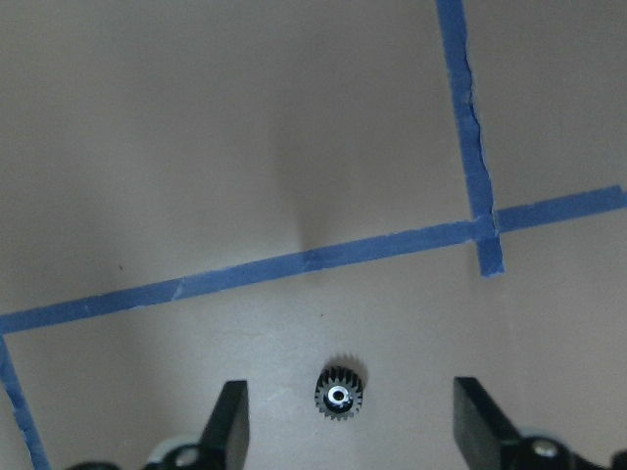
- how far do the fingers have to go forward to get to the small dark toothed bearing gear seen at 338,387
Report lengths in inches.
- approx. 1.9in
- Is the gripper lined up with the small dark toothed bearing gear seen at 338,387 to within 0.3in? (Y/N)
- N
